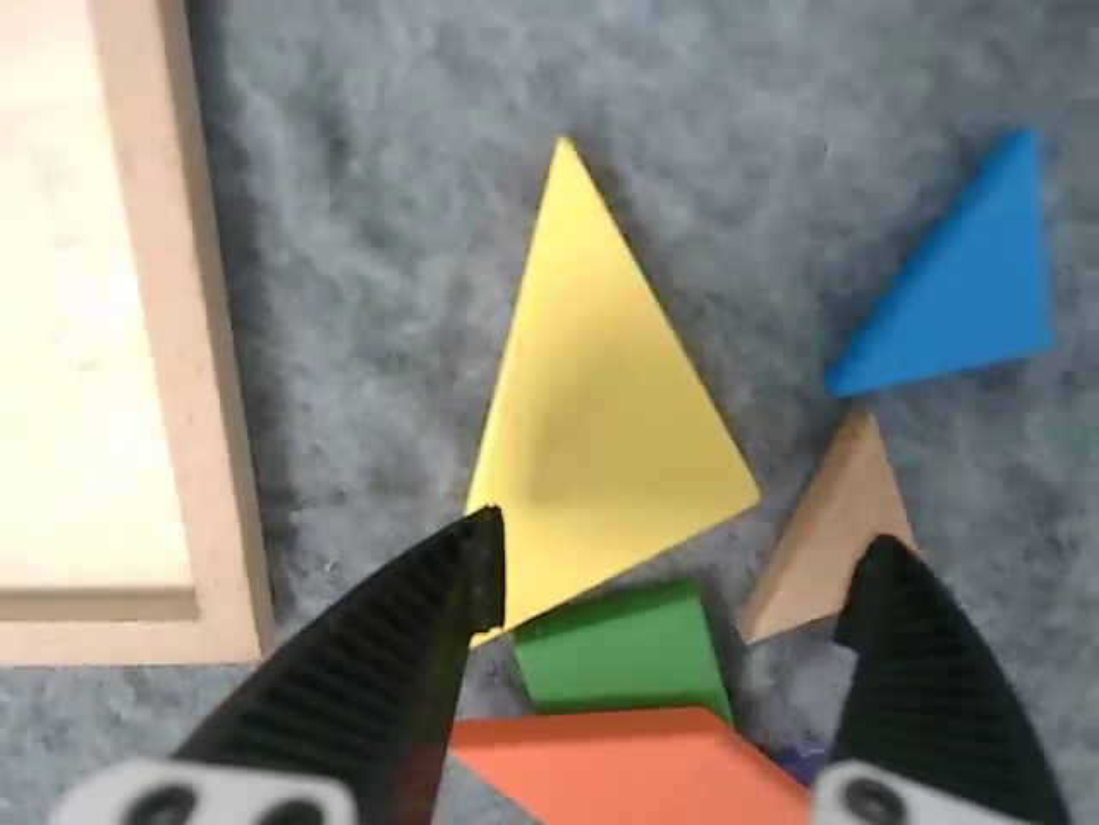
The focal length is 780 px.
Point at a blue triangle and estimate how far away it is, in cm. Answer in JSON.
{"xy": [962, 291], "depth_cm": 12.0}
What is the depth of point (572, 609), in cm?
14.8
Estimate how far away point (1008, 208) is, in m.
0.116
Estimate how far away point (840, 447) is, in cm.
13.5
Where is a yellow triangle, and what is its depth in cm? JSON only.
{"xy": [601, 394], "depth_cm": 12.9}
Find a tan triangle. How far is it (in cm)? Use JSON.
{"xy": [831, 543], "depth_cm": 13.6}
